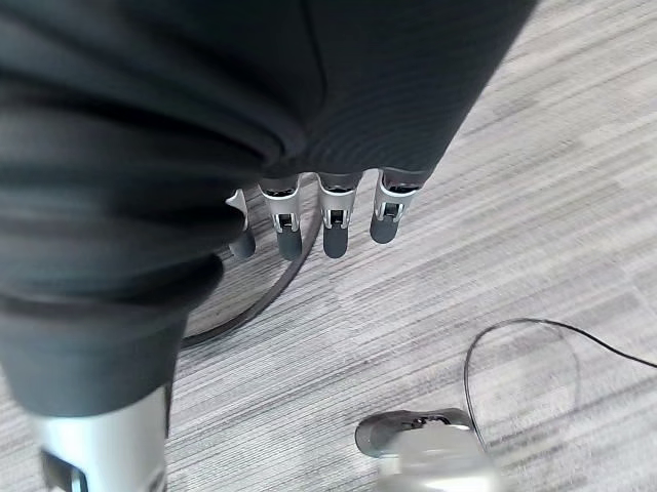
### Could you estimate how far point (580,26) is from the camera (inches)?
26.5

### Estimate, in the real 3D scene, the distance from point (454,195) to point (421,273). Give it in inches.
6.7

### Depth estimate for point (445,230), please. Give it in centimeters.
62.2

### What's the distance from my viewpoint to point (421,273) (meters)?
0.612

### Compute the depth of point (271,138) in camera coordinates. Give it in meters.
0.061

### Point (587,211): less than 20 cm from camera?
No.

